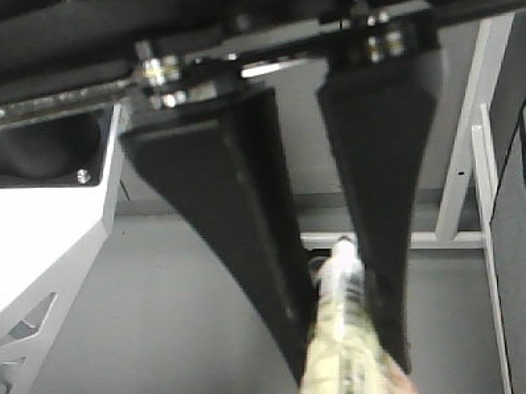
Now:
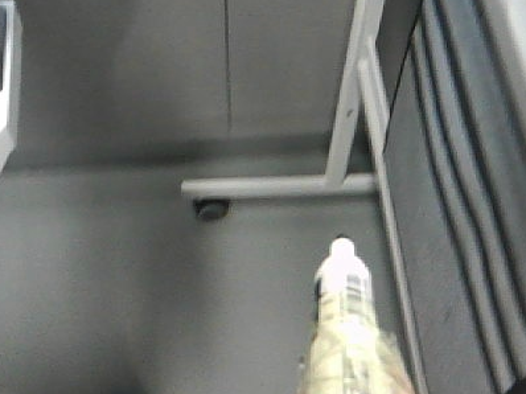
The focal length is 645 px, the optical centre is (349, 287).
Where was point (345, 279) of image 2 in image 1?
moved
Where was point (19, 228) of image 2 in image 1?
[144, 270]
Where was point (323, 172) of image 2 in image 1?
[434, 226]
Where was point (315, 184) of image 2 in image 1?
[426, 237]
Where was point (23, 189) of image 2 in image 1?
[150, 234]
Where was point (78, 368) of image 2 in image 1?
out of view
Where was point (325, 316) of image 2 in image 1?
moved
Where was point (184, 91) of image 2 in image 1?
[300, 147]
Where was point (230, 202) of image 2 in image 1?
hidden
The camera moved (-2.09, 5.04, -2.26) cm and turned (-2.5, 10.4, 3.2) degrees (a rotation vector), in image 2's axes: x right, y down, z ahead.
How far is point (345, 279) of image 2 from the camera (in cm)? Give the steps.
Match in image 1: it moved, so can't triangulate
Depth ≈ 15.2 cm
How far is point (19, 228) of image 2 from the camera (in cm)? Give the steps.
Match in image 1: (144, 270)
Lens distortion: small
Without the rotation = (144, 270) rotated by (2.5, -10.4, -3.2) degrees = (4, 255)
Parallax in y = 255 - 228 = 27 px
Pixels from centre = 255 - 287 = -32 px
Depth = (focal length · move down - pixels from centre · move ahead) / parallax = (645 · 5.04 - (-32) · (-2.26)) / 27 = (3250.8 - 72.32) / 27 = 3178.48 / 27 = 117.7 cm
